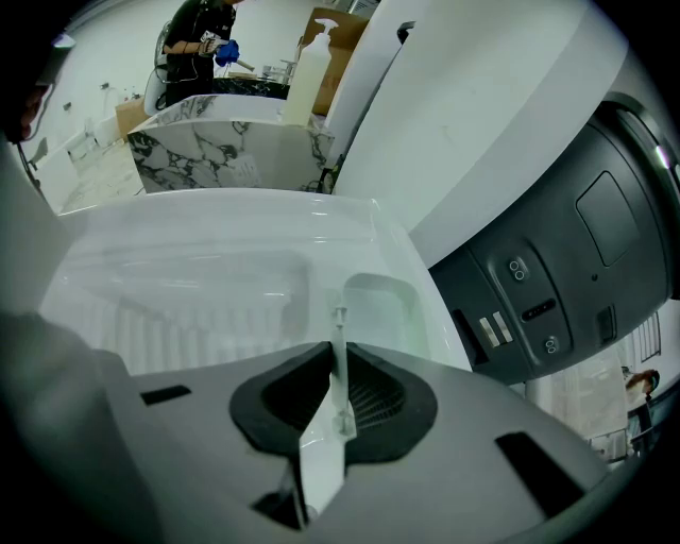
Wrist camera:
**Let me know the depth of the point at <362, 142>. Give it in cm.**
Approximately 23.3 cm.

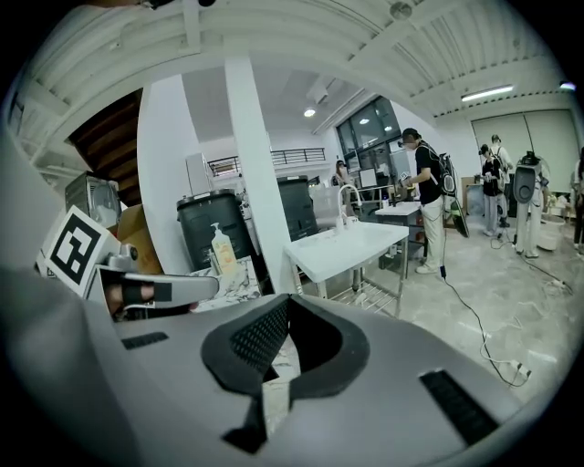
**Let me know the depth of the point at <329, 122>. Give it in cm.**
Approximately 579.5 cm.

